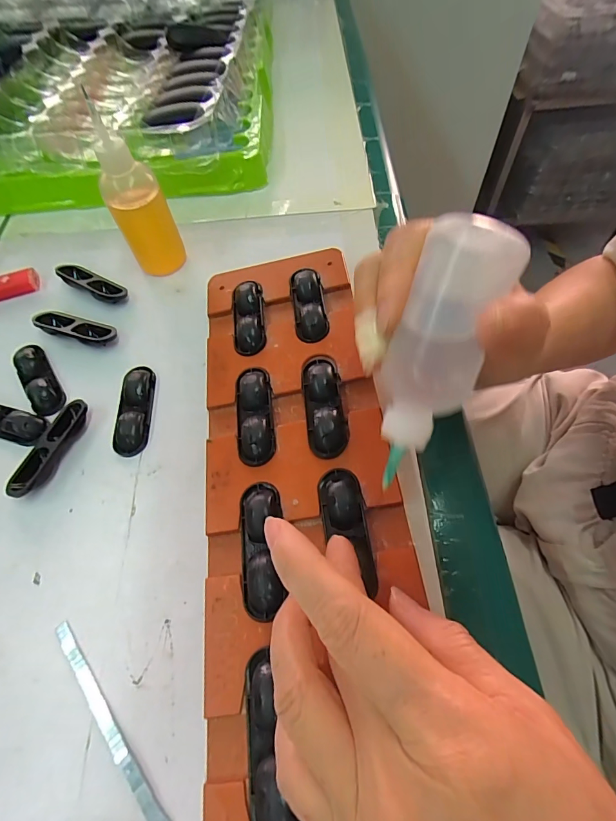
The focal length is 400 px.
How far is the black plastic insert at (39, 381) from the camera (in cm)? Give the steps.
Opposite edges: (22, 347), (55, 414)
Physical size ≈ 4.9 cm
Size in pixels = √((55 - 22)² + (414 - 347)²) = 75 px
Distance = focal length × physical size / size in pixels = 400 × 4.9 / 75 = 26.1 cm
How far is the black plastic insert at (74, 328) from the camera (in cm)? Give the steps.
Opposite edges: (33, 318), (116, 339)
Physical size ≈ 5.9 cm
Size in pixels = √((116 - 33)² + (339 - 318)²) = 86 px
Distance = focal length × physical size / size in pixels = 400 × 5.9 / 86 = 27.4 cm
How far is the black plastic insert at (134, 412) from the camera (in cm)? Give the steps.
Opposite edges: (143, 366), (127, 458)
Physical size ≈ 5.7 cm
Size in pixels = √((143 - 127)² + (458 - 366)²) = 93 px
Distance = focal length × physical size / size in pixels = 400 × 5.7 / 93 = 24.5 cm
